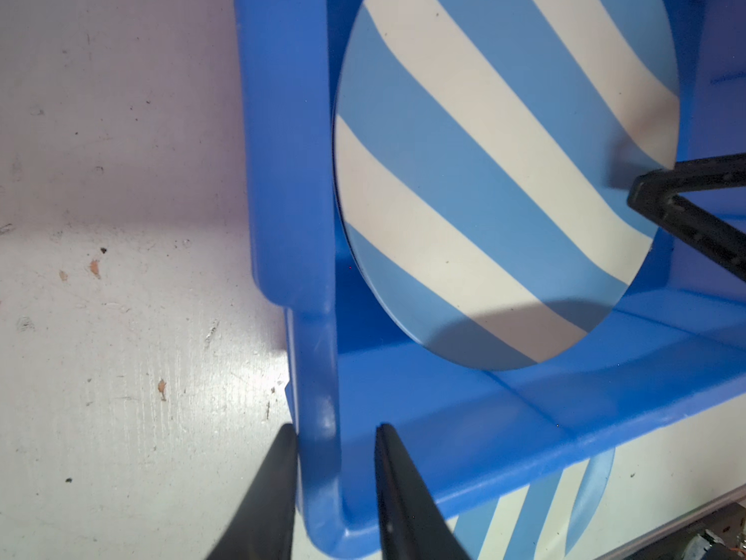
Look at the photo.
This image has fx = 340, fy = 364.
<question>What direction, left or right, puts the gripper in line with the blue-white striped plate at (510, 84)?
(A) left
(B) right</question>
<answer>(B)</answer>
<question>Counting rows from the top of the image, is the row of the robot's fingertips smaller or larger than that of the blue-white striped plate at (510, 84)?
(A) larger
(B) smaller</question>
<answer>(A)</answer>
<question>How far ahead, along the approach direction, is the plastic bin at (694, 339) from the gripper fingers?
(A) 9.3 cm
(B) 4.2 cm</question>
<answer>(A)</answer>
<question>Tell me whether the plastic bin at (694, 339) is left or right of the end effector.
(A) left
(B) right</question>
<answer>(B)</answer>
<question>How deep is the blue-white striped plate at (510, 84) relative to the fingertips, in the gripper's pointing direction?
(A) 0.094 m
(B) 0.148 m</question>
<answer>(A)</answer>
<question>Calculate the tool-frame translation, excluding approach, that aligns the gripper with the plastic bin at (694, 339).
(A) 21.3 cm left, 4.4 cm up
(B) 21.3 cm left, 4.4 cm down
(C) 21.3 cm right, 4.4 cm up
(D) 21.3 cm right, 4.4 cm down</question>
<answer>(D)</answer>
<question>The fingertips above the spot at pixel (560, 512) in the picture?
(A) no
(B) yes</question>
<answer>(B)</answer>
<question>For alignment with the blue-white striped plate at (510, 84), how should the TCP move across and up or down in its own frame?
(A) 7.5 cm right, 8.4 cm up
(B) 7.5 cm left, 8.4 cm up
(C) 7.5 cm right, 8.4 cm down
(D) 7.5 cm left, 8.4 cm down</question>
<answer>(A)</answer>
